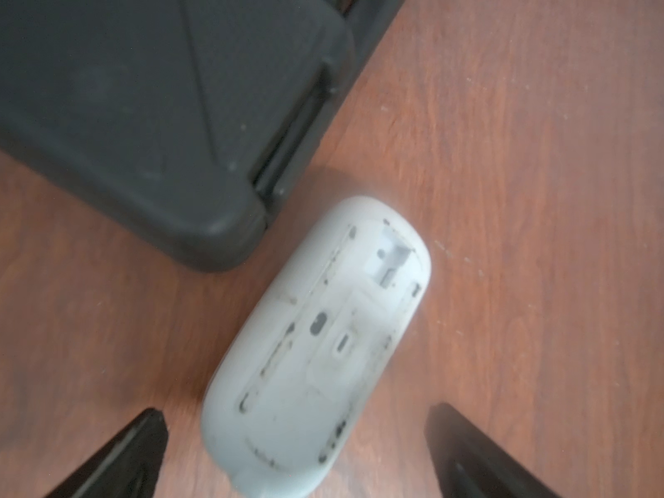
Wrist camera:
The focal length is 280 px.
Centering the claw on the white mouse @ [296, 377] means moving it 0.1 in left and 0.3 in up.
